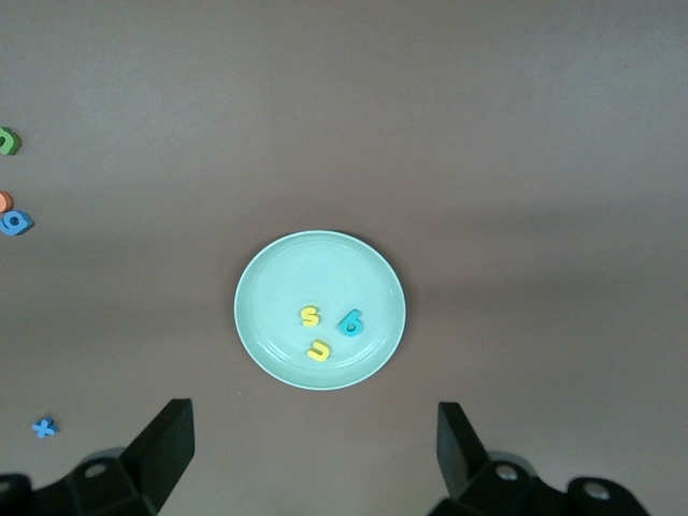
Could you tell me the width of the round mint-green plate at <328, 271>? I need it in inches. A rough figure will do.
8 in
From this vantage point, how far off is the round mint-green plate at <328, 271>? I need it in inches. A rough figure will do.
19 in
